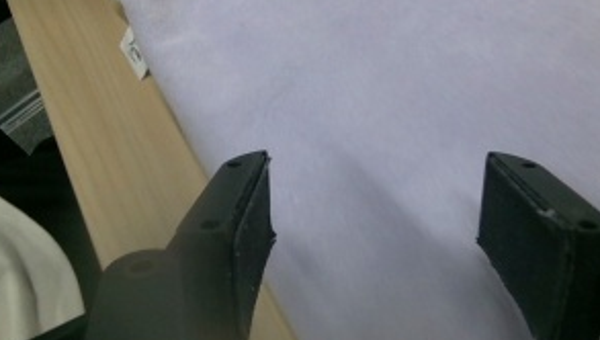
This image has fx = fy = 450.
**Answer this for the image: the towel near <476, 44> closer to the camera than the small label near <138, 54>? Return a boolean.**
True

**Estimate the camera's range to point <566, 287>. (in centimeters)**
6.3 centimeters.

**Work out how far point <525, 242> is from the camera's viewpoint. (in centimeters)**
7.5 centimeters.

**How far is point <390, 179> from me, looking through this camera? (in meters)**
0.144 meters.

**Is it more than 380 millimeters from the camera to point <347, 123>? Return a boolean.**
False

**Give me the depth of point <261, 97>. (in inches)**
7.0 inches.

